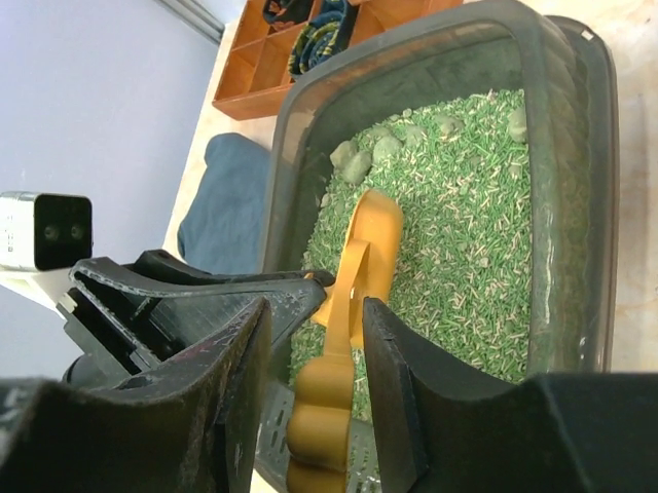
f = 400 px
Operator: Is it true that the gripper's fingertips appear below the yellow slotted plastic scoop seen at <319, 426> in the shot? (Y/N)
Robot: N
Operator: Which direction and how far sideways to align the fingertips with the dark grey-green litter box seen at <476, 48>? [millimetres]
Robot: 113 millimetres right
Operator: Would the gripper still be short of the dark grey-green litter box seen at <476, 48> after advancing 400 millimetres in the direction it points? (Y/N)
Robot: N
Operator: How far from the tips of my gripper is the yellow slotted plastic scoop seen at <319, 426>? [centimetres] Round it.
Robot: approx. 6 centimetres
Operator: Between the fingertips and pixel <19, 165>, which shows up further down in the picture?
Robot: the fingertips
